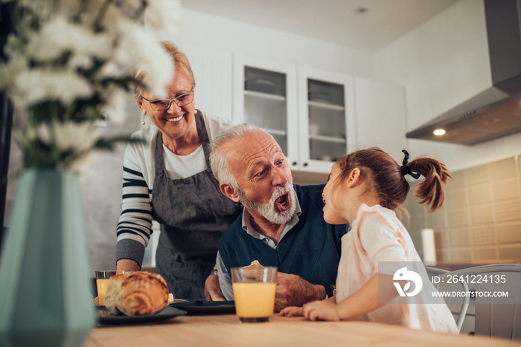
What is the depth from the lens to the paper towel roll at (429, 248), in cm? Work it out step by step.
Edge pixels: (427, 228), (430, 264)
Physical span across the view ~ 28.3 cm
Span in pixels = sqrt((430 - 427)**2 + (264 - 228)**2) = 36 px
Focal length ~ 420 px
Distance = focal length * physical span / span in pixels = 420 * 28.3 / 36 = 330.2 cm
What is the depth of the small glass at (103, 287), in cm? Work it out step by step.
Edge pixels: (103, 270), (103, 305)
Physical span across the view ~ 9.1 cm
Span in pixels = 305 - 270 = 35 px
Distance = focal length * physical span / span in pixels = 420 * 9.1 / 35 = 109.2 cm
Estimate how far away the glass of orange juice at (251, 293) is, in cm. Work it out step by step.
Edge pixels: (253, 266), (253, 322)
Physical span across the view ~ 9.9 cm
Span in pixels = 322 - 266 = 56 px
Distance = focal length * physical span / span in pixels = 420 * 9.9 / 56 = 74.2 cm
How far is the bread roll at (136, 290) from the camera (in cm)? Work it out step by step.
Edge pixels: (105, 293), (169, 293)
Physical span across the view ~ 11.6 cm
Span in pixels = 169 - 105 = 64 px
Distance = focal length * physical span / span in pixels = 420 * 11.6 / 64 = 76.1 cm
